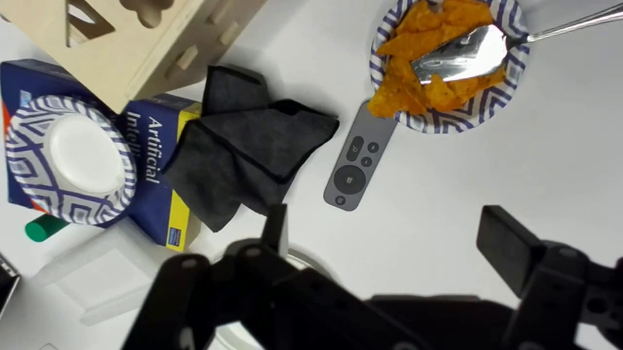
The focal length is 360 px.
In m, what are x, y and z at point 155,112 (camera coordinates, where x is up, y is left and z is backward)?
(0.071, 0.176, -0.397)

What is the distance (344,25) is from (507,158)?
238mm

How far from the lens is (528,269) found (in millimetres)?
125

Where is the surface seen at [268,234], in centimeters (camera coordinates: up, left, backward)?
(-2.1, 1.6, -12.9)

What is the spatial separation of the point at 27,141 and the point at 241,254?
0.429 m

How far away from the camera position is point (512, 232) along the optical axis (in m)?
0.132

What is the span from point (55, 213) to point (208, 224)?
0.594ft

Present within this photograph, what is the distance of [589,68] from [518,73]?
84 millimetres

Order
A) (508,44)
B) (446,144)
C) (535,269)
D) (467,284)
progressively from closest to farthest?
(535,269), (508,44), (446,144), (467,284)

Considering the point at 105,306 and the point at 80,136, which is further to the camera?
the point at 105,306

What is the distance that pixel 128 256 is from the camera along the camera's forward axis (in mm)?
462

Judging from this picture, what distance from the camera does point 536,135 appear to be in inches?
15.64

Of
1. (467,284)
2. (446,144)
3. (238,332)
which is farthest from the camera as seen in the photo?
(238,332)

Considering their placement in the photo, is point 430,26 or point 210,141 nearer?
point 430,26

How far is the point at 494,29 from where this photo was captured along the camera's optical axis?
1.134 ft

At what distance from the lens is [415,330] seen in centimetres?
8.2

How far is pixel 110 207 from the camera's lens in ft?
1.403

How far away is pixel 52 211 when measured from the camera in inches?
16.83

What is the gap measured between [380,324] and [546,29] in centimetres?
39.8

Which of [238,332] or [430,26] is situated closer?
[430,26]

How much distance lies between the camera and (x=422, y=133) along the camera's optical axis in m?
0.414

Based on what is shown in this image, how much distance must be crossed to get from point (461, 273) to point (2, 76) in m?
0.609

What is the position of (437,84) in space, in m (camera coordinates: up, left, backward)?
(0.097, -0.131, -0.377)
